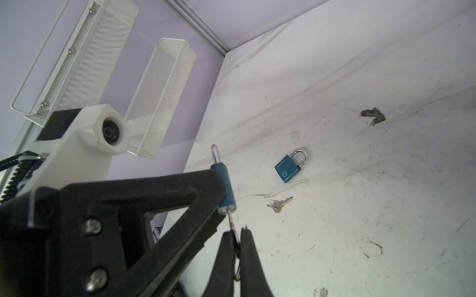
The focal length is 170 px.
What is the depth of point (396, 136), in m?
0.221
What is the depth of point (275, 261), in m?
0.278
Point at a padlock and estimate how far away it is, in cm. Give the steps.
Position in the image: (286, 168)
Opposite edges: (279, 176), (305, 151)
Apparent size = √((305 - 279)² + (176 - 151)²) = 36 px
Physical size ≈ 6.3 cm
Depth = focal length · physical size / apparent size = 170 · 6.3 / 36 = 29.8 cm
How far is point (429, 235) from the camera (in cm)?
17.6
